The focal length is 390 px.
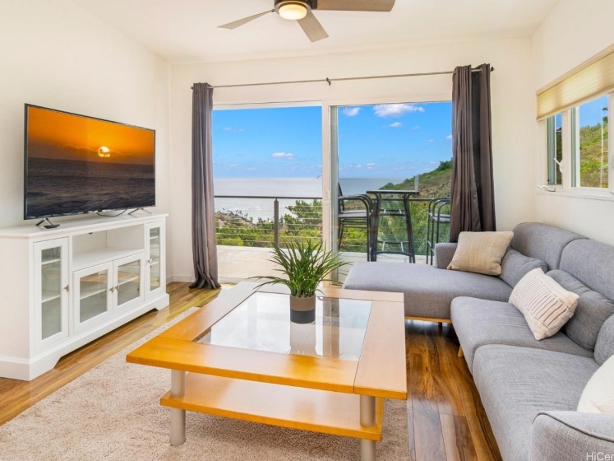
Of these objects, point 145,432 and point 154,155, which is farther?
point 154,155

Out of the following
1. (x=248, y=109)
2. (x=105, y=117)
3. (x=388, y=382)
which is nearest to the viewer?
(x=388, y=382)

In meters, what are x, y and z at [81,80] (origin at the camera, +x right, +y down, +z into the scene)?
(-1.92, -1.28, 3.39)

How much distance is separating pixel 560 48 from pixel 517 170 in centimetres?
115

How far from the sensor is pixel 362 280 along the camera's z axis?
10.3ft

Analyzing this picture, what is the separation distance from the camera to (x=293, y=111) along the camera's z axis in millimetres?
5153

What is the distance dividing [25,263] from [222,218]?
2824 mm

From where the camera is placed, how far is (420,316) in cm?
294

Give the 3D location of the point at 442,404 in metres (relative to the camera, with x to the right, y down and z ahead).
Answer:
(0.73, 0.94, 2.10)

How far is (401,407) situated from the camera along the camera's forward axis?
2.08m

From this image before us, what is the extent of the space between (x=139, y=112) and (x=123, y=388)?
9.62 feet

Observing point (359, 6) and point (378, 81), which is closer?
point (359, 6)

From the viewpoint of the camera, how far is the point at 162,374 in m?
2.46

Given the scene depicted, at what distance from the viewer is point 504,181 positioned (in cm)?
390

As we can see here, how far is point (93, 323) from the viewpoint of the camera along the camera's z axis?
9.78 ft

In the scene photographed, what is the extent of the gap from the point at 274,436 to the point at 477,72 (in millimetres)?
3620

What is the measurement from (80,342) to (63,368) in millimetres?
286

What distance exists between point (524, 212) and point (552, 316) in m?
2.23

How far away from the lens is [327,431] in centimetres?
157

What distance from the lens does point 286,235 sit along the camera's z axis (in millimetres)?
5057

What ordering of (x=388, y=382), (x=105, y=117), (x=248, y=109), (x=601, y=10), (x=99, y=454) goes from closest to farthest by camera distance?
(x=388, y=382), (x=99, y=454), (x=601, y=10), (x=105, y=117), (x=248, y=109)

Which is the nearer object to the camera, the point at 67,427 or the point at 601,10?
the point at 67,427

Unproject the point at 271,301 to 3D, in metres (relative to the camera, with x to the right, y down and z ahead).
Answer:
(-0.22, 0.46, 2.51)
